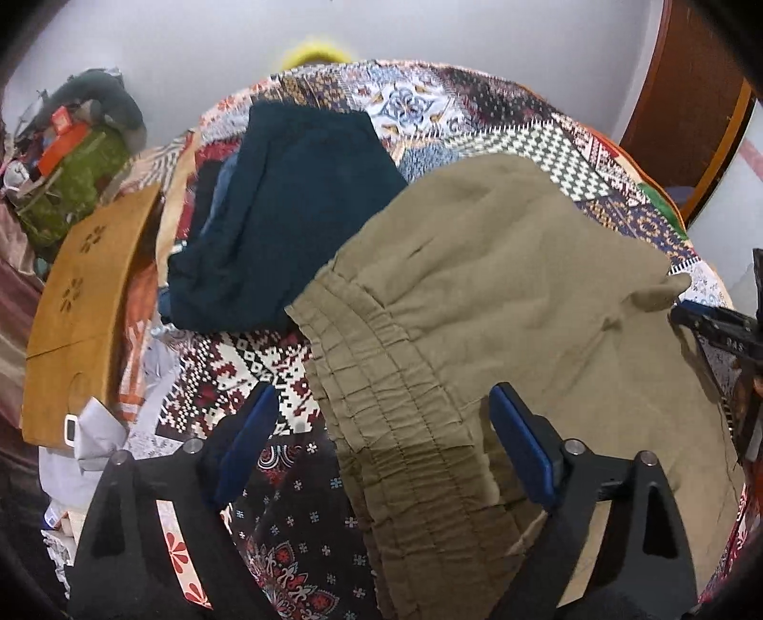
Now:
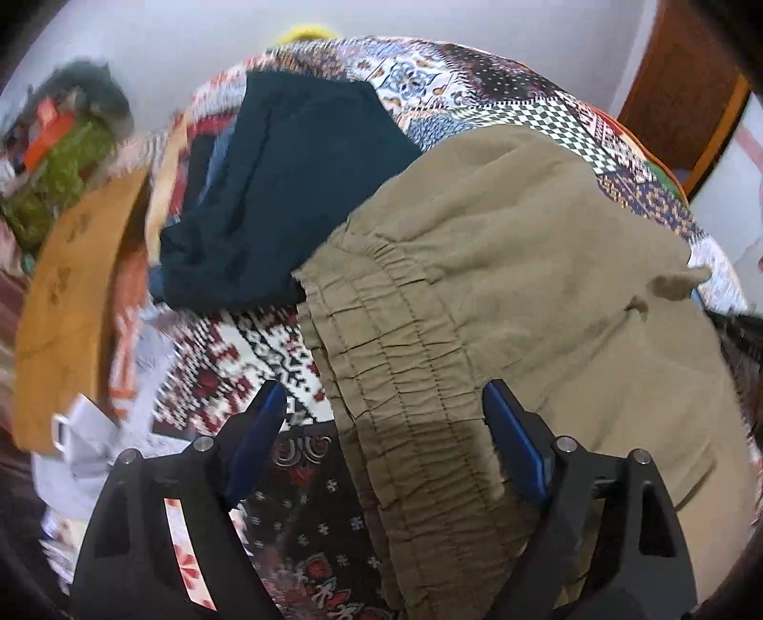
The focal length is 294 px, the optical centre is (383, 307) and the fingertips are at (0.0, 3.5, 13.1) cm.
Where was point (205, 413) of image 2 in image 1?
[203, 420]
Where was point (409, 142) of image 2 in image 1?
[400, 175]
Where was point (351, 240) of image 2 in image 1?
[337, 281]
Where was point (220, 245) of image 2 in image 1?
[221, 273]
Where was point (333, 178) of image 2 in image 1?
[325, 213]
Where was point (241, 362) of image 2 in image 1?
[237, 377]
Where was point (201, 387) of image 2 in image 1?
[201, 397]
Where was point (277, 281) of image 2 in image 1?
[271, 308]
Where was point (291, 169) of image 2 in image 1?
[286, 204]
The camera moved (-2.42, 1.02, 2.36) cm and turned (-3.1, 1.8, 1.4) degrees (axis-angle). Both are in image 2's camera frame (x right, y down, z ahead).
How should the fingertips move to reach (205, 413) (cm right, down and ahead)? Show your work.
Same point in image 1: (203, 420)
Lens distortion: too large to triangulate
Depth by eye ~ 17.6 cm
Right of the camera ~ -13.0 cm
Down from the camera ~ 7.8 cm
Offset = (right, down, depth) - fingertips = (-13.0, 7.8, 17.6) - (0.0, 3.5, 13.1) = (-13.0, 4.3, 4.5) cm
Between the fingers? no
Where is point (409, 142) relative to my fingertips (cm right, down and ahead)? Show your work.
Same point in image 1: (400, 175)
Lens distortion: too large to triangulate
Depth by eye ~ 28.1 cm
Right of the camera ~ 2.9 cm
Down from the camera ~ -17.8 cm
Offset = (right, down, depth) - fingertips = (2.9, -17.8, 28.1) - (0.0, 3.5, 13.1) = (2.9, -21.3, 15.0) cm
Between the fingers? no
